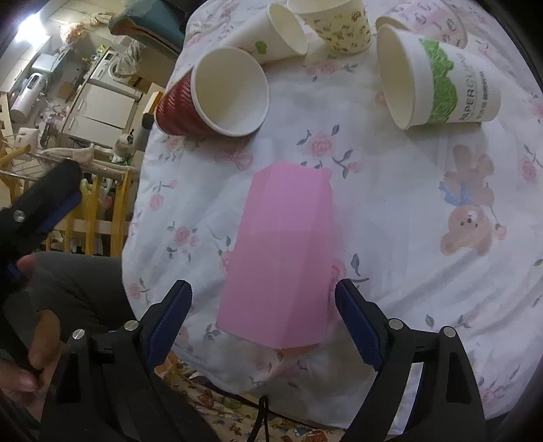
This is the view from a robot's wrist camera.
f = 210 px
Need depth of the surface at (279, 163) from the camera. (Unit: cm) approximately 11.5 centimeters
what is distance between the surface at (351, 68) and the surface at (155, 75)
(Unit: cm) approximately 88.4 centimeters
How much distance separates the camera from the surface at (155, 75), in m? approximately 0.630 meters
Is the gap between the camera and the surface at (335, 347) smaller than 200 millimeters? yes
